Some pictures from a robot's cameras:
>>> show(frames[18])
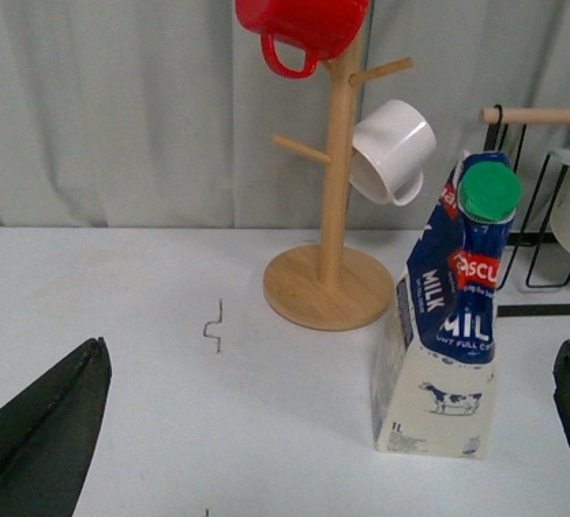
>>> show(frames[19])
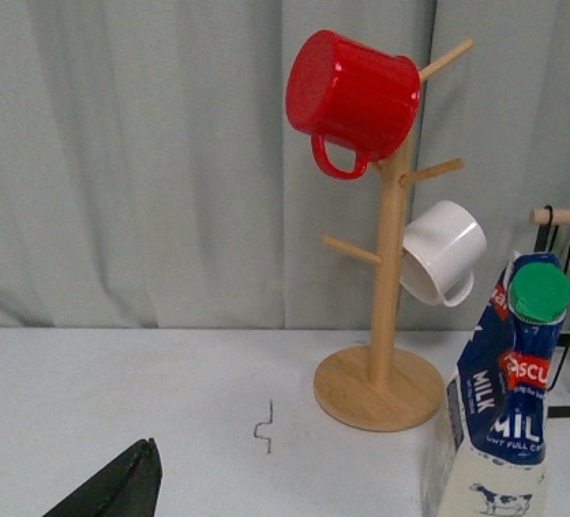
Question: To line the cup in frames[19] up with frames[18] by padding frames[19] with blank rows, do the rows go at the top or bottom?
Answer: Bottom

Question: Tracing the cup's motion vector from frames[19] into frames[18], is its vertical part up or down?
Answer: Up

